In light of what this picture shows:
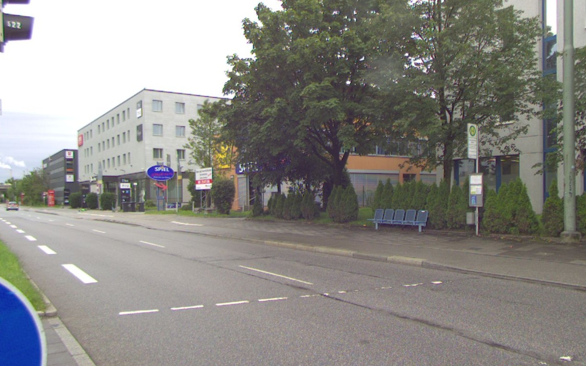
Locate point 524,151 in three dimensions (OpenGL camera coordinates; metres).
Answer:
(11.27, 1.46, -22.95)

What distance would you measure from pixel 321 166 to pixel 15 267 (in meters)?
20.1

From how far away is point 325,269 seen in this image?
32.8ft

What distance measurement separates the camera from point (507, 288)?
7786 mm

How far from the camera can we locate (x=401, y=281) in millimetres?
8565

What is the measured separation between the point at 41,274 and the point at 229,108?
1420cm

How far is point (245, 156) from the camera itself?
28285 millimetres

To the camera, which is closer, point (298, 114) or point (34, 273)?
point (34, 273)

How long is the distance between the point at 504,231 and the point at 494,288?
768cm

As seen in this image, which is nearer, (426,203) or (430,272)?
(430,272)

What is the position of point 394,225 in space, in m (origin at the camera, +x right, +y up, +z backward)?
(3.96, -1.60, -18.13)

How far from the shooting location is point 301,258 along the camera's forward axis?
12.0 m

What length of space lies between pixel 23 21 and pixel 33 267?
1015cm

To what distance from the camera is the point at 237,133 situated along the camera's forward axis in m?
27.7

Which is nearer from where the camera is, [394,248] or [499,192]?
[394,248]

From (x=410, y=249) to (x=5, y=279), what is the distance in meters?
9.24

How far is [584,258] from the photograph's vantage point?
10359 mm

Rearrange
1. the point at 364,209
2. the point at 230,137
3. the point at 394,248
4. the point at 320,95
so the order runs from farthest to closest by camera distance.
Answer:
the point at 230,137 > the point at 364,209 > the point at 320,95 > the point at 394,248

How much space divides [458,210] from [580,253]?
5.38 m

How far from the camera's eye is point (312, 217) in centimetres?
2275

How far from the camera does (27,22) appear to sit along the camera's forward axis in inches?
63.1

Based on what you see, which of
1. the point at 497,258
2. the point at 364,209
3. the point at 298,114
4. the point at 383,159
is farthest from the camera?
the point at 383,159

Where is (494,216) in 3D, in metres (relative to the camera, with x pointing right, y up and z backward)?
(6.42, -1.04, -14.91)
